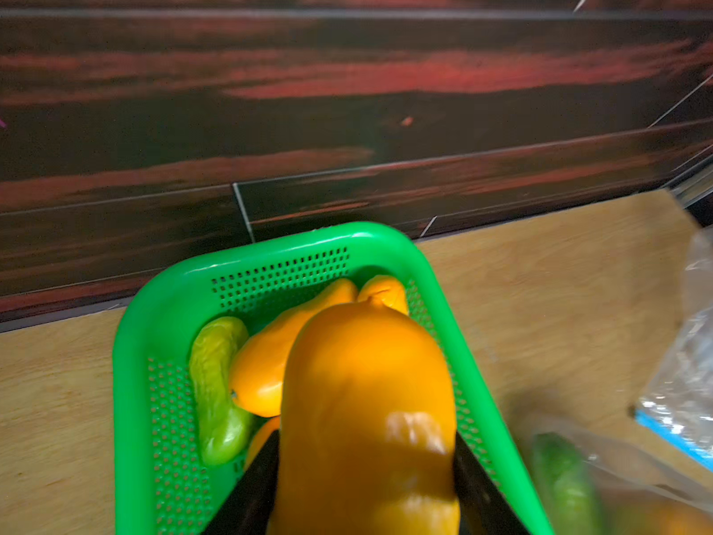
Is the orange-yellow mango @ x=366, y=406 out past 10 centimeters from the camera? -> No
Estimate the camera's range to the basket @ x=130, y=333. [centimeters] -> About 22 centimeters
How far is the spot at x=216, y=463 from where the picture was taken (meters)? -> About 0.24 meters
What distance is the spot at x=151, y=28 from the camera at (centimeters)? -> About 12 centimeters
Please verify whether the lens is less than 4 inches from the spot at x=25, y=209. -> No
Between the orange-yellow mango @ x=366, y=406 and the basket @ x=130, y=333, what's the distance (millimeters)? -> About 230 millimeters
